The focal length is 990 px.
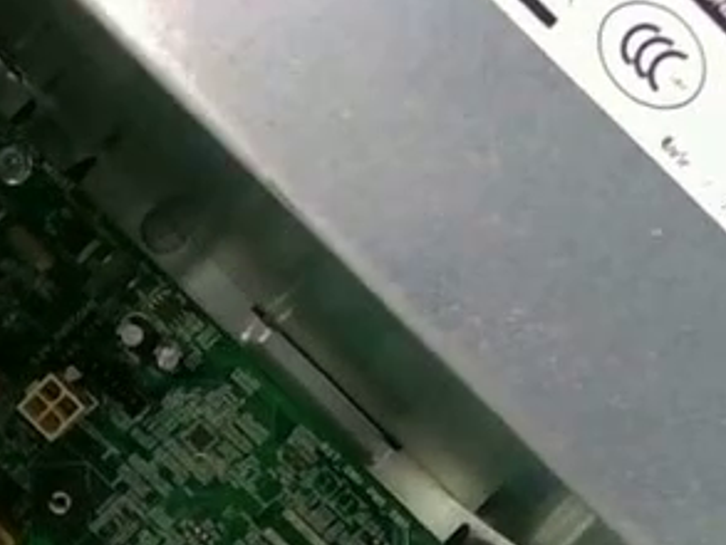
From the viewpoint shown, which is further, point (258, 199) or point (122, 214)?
point (122, 214)

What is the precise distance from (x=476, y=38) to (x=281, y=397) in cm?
14.7

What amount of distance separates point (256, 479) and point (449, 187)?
0.485ft

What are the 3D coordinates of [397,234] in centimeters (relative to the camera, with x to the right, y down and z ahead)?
(0.2, -0.2, 6.6)

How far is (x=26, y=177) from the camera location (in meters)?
0.202

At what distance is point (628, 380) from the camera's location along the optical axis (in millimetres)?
66

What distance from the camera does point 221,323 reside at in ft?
0.688

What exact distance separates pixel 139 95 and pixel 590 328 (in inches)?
1.54

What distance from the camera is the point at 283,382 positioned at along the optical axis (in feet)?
0.685

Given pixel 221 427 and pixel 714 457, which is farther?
pixel 221 427

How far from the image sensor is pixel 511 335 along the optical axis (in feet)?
0.216

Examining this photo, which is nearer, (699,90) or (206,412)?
(699,90)

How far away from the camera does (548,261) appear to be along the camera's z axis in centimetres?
6.6

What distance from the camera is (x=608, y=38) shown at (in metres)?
0.068

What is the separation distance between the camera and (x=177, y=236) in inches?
8.22

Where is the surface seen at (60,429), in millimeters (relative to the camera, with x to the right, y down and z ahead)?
(-60, 31, 189)

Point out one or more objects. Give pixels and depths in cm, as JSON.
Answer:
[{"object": "grey power supply", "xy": [541, 248], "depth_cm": 6.6}]
